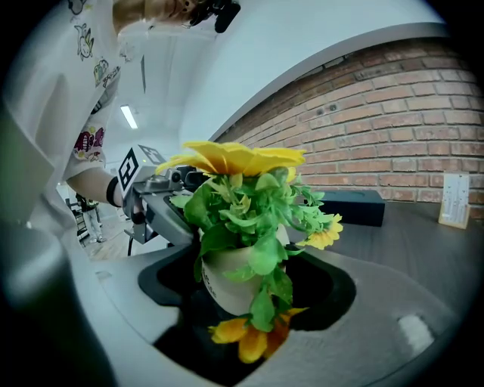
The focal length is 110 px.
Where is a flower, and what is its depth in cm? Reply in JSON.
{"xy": [228, 157], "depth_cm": 6.7}
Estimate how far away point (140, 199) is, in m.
0.14
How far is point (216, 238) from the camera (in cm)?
7.2
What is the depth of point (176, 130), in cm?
339.8
